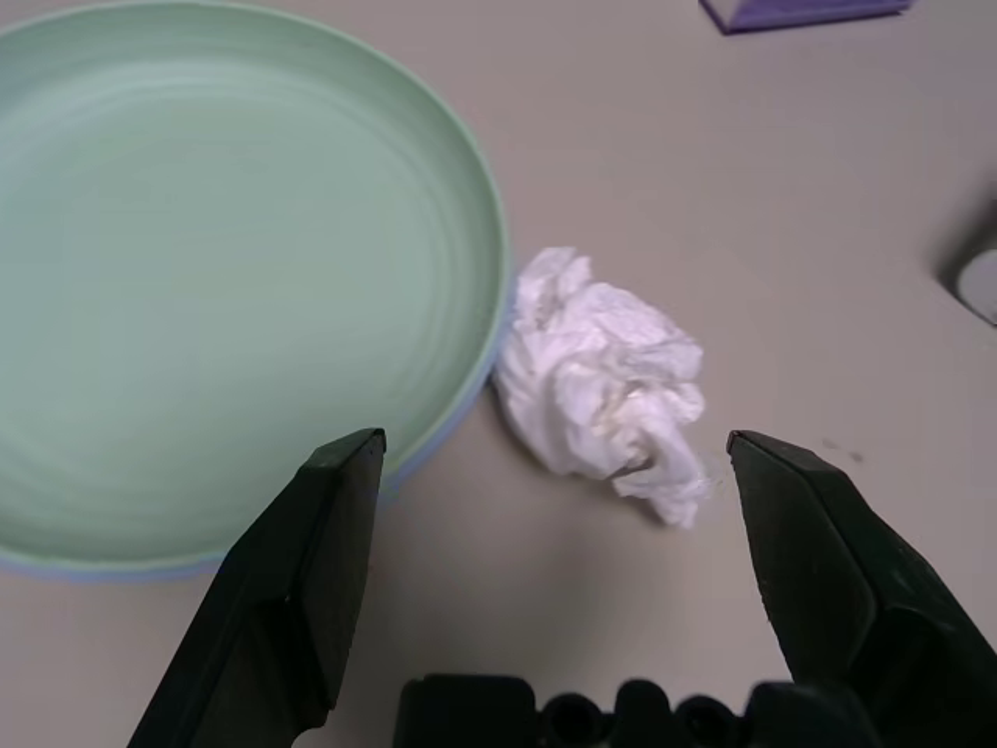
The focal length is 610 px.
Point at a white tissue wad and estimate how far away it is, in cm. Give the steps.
Position in the image: (597, 370)
Opposite edges: (574, 472), (648, 306)
Apparent span = sqrt((648 - 574)**2 + (472 - 306)**2) = 182 px
Real span ~ 5.7 cm
Distance = focal length * real span / apparent span = 610 * 5.7 / 182 = 19.1 cm
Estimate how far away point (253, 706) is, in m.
0.071
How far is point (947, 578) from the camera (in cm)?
19.8
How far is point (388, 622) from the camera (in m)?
0.171
